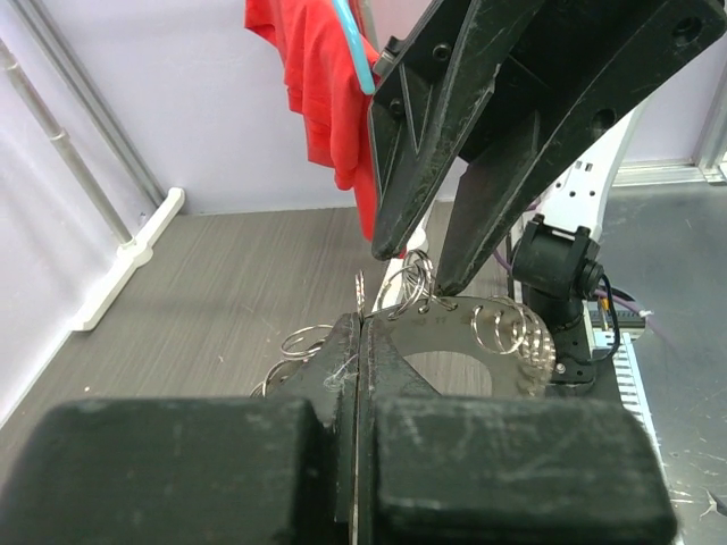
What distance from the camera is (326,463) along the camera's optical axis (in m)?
0.049

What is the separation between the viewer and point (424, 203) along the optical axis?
14.6 cm

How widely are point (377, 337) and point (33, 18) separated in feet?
2.900

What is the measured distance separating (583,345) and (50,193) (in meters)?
0.840

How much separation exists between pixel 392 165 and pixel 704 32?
10.6cm

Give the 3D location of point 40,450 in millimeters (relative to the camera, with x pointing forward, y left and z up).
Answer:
(33, 24, -13)

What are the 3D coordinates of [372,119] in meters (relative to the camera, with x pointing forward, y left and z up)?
(0.186, -0.003, 0.065)

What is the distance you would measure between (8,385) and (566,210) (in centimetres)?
80.7

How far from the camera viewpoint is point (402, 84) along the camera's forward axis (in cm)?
17.3

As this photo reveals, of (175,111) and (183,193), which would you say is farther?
(183,193)

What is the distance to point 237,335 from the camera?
0.656m

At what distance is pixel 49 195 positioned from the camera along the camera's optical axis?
73.4 centimetres

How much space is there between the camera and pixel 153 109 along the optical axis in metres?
0.808

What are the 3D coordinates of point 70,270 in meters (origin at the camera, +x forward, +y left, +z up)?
(0.771, 0.513, 0.007)

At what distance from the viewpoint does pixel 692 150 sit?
68.5 cm

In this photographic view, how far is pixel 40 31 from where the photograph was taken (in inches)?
27.78

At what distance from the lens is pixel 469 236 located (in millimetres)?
162

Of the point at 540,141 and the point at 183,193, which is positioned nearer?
the point at 540,141

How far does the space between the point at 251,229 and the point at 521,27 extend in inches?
29.21

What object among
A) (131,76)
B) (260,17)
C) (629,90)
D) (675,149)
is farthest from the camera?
(131,76)

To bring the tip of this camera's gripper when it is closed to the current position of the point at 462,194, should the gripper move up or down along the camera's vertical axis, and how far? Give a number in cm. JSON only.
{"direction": "up", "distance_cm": 5.1}

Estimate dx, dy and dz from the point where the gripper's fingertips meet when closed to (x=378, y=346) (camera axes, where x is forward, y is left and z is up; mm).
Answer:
(-37, -6, -1)

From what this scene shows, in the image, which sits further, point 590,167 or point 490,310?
point 590,167

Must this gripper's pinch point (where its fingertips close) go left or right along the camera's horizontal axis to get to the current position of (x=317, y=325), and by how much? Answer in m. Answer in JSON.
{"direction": "left", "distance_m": 0.064}

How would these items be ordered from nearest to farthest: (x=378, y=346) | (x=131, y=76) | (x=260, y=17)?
(x=378, y=346) → (x=260, y=17) → (x=131, y=76)

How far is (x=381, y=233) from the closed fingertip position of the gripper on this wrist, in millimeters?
33

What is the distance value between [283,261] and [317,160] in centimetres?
22.1
